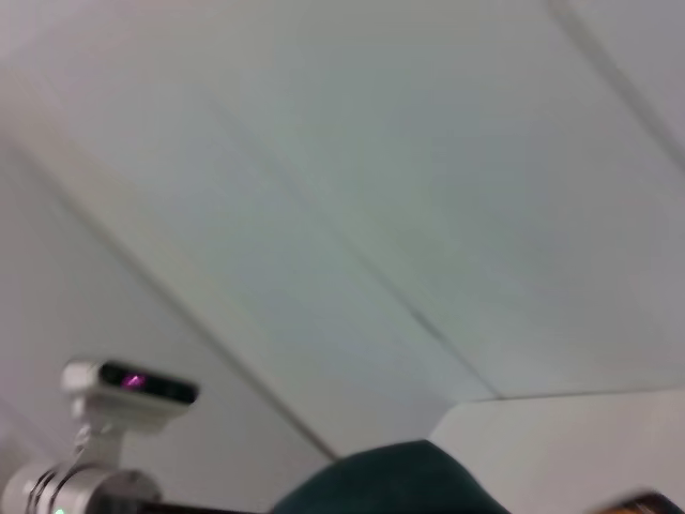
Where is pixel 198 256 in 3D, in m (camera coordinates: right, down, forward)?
(-0.229, -0.004, 0.984)

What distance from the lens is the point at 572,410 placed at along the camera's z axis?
592 millimetres

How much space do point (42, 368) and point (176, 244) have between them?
475 mm

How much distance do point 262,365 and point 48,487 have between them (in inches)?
32.43

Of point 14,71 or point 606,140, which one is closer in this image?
point 606,140

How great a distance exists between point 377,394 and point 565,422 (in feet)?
1.23

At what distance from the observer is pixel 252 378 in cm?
137.4

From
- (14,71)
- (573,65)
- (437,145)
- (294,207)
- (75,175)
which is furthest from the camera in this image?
(75,175)

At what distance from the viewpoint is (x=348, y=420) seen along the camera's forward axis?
1130 millimetres

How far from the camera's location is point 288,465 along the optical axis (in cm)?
138.3

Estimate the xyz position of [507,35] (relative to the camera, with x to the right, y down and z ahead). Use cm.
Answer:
(9.1, -12.8, 37.6)

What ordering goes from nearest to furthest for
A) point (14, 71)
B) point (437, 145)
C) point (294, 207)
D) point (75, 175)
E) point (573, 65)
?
1. point (573, 65)
2. point (437, 145)
3. point (294, 207)
4. point (14, 71)
5. point (75, 175)

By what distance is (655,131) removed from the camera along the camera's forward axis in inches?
14.38

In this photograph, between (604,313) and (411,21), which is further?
(604,313)

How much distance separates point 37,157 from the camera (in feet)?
3.81

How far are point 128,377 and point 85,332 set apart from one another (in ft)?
2.96

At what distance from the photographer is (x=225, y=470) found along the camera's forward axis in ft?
4.42

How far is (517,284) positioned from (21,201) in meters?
1.09

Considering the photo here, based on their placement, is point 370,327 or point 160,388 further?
point 370,327

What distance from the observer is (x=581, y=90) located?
37.3cm

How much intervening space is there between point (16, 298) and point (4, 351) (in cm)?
10.4

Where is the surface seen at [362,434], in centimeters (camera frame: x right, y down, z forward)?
(2.2, 30.7, 113.8)

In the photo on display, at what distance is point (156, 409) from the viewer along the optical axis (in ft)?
1.60
